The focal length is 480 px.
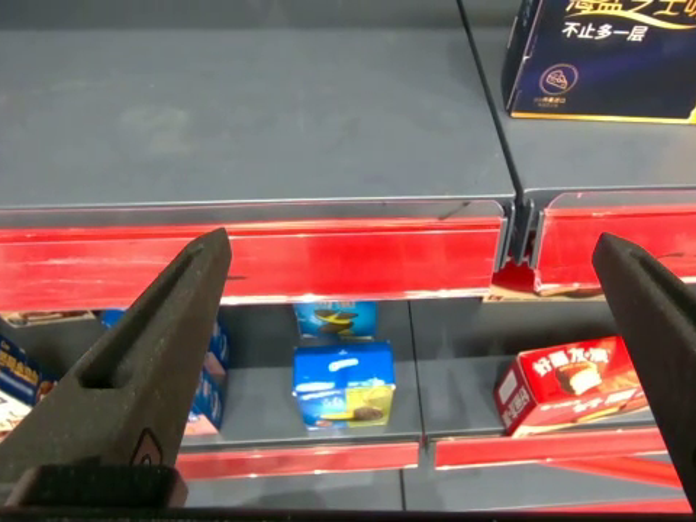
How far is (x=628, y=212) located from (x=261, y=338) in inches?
19.71

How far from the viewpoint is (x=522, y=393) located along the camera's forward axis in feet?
1.63

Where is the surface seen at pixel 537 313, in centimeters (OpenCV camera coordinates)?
(26.3, 7.4, 64.1)

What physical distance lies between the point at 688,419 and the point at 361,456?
52.9cm

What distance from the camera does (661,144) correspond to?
222 mm

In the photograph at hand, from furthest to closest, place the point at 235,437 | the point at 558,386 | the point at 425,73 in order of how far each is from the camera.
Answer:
1. the point at 235,437
2. the point at 558,386
3. the point at 425,73

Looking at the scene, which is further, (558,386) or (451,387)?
(451,387)

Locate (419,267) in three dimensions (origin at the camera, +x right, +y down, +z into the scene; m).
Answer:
(0.033, 0.003, 0.216)

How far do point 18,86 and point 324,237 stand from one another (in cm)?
18.9

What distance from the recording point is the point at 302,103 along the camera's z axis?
0.25 metres

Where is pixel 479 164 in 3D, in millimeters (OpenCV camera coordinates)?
(62, -46, 220)

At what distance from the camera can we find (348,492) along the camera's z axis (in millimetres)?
624

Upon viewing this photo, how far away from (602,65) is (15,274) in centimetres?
27.9

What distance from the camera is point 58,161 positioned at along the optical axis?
0.23m

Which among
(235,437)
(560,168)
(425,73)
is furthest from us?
(235,437)

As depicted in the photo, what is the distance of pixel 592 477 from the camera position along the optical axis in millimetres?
629

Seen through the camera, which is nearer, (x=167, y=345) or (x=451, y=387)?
(x=167, y=345)

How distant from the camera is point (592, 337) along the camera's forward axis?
24.38 inches

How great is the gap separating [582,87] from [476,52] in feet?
0.24

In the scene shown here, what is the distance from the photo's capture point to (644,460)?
635mm

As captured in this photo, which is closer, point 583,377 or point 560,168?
point 560,168

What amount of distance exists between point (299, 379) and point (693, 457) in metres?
0.41

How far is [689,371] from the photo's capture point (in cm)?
8.3
